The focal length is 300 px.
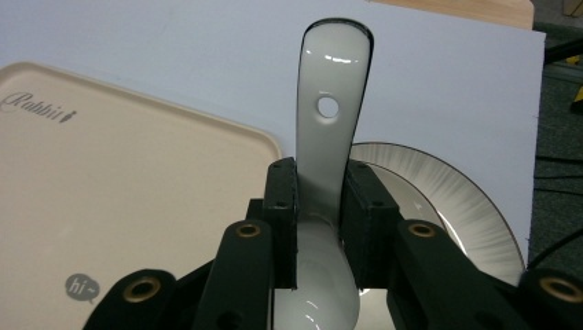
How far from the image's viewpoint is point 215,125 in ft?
0.981

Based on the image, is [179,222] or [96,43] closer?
[179,222]

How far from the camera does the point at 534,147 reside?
0.861 feet

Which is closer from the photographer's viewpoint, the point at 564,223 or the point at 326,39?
the point at 326,39

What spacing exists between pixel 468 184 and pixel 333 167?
0.178m

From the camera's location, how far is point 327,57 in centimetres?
7.9

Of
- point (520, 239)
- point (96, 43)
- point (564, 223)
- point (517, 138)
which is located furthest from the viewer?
point (564, 223)

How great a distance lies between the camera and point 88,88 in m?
0.341

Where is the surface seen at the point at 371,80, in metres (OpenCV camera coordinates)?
(0.085, -0.088, 0.313)

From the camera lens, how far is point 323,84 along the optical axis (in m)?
0.081

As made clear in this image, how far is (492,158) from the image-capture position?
26.1 cm

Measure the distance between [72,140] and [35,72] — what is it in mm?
134

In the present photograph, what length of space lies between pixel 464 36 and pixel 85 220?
42.8cm

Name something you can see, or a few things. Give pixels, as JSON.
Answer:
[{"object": "glazed ceramic spoon", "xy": [330, 103]}]

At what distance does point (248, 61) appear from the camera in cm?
34.3

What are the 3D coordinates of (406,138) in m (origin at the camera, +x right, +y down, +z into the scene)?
(0.107, -0.025, 0.278)

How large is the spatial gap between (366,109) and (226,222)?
0.562ft

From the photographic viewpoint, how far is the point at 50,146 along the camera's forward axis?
1.012 feet
